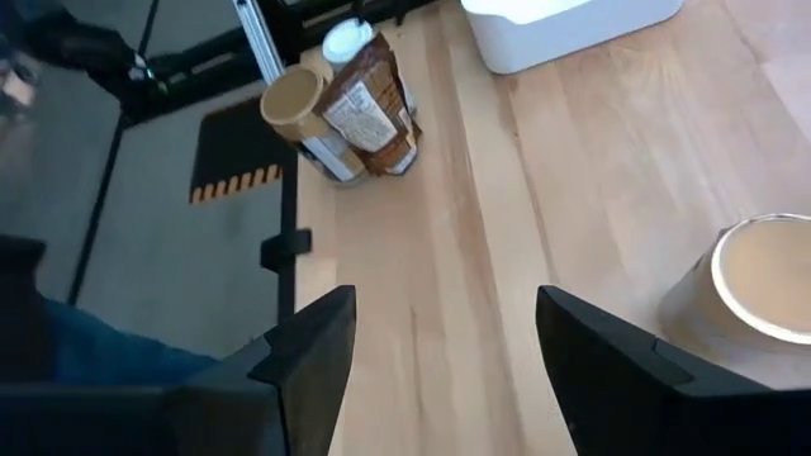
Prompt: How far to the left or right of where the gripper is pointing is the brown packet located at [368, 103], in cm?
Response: 4.2 cm left.

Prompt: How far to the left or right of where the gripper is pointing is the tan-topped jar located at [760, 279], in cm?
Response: 14.4 cm right.

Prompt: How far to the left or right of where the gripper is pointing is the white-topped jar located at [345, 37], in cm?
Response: 6.1 cm left.

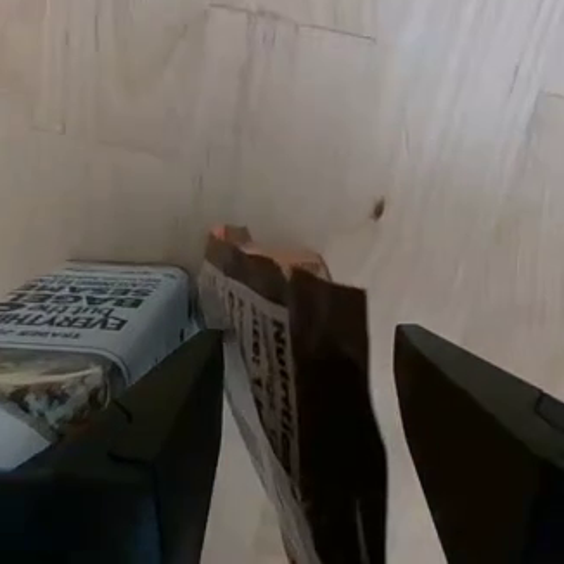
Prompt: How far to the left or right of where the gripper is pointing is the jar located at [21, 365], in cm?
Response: 4.8 cm left.

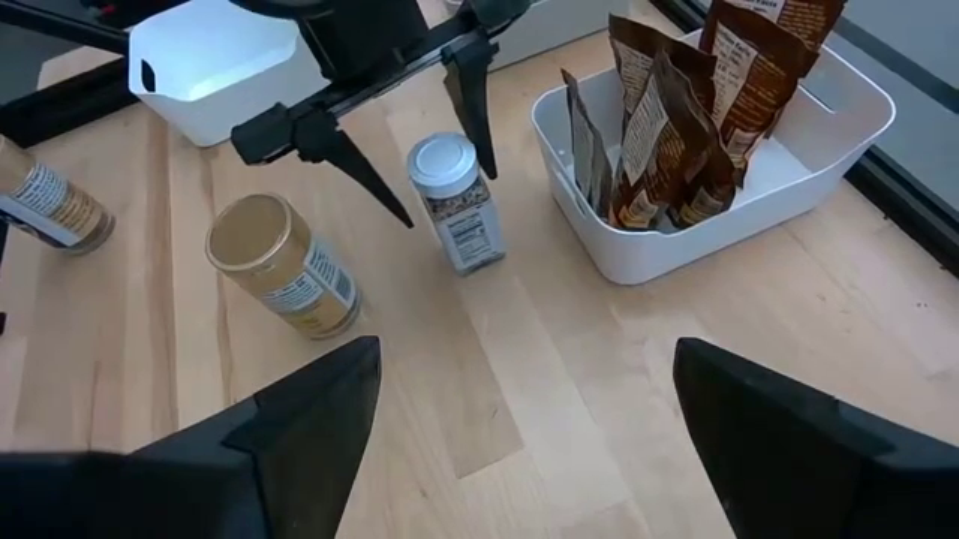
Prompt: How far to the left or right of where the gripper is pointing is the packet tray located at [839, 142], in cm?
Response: 23.4 cm right.

